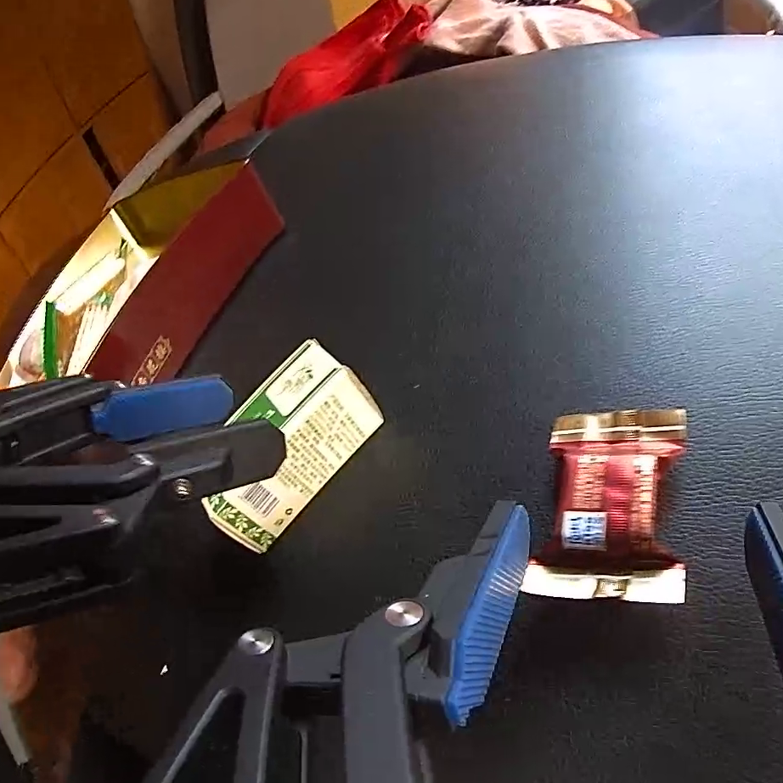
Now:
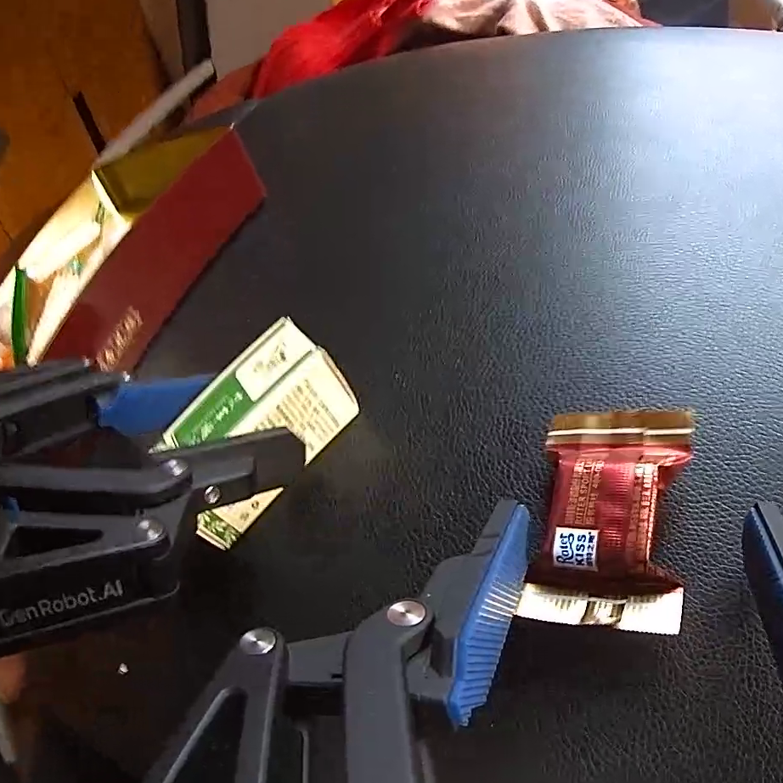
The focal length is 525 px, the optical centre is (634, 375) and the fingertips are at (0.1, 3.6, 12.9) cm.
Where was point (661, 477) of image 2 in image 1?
[659, 466]
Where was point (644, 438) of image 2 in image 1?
[641, 434]
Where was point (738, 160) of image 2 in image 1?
[736, 165]
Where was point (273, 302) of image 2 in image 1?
[297, 325]
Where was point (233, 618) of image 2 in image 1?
[246, 619]
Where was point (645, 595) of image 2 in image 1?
[648, 571]
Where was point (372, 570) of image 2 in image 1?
[387, 570]
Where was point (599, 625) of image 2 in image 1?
[607, 599]
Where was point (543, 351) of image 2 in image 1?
[548, 354]
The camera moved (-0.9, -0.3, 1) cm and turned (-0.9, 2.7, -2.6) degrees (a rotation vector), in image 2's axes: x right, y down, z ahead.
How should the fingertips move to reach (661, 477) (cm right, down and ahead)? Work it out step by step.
Match in image 1: (659, 466)
Lens distortion: small
Without the rotation = (659, 466) rotated by (0.9, -2.7, 2.6) degrees = (630, 458)
Shift in x = 630 - 661 = -31 px
Pixels from centre = 630 - 634 = -4 px
Depth = (focal length * move right - pixels from centre * move ahead) / shift = (525 * (-0.9) - (-4) * 1) / (-31) = (-472.5 - (-4)) / (-31) = -468.5 / (-31) = 15.1 cm
Right of the camera = (x - centre x) * depth / focal length = (661 - 634) * 15.1 / 525 = 0.8 cm
Down from the camera = (y - centre y) * depth / focal length = (477 - 375) * 15.1 / 525 = 2.9 cm
Offset = (right, down, depth) - fingertips = (0.8, 2.9, 15.1) - (0.1, 3.6, 12.9) = (0.7, -0.7, 2.2) cm
If I closed now, would that point be between the fingertips? no
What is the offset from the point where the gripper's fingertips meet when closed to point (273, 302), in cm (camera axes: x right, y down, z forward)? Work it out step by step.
Match in image 1: (297, 325)
Lens distortion: too large to triangulate
Estimated depth ~ 20.0 cm
Right of the camera ~ -16.8 cm
Down from the camera ~ -3.4 cm
Offset = (right, down, depth) - fingertips = (-16.8, -3.4, 20.0) - (0.1, 3.6, 12.9) = (-16.9, -7.0, 7.1) cm
If I closed now, would that point be between the fingertips? no
